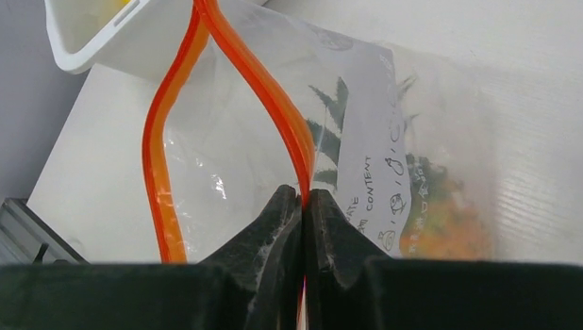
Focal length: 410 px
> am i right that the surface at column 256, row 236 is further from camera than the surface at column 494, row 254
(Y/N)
N.
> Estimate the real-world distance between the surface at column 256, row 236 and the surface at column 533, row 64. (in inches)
13.9 inches.
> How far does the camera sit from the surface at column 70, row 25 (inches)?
19.4 inches.
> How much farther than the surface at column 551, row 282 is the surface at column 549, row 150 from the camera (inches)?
11.8 inches.
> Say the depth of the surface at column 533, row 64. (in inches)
13.8 inches.
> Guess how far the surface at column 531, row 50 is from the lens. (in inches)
13.9 inches.
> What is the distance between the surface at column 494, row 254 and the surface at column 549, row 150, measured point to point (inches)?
3.9 inches.
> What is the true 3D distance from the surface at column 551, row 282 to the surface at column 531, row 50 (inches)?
15.5 inches.
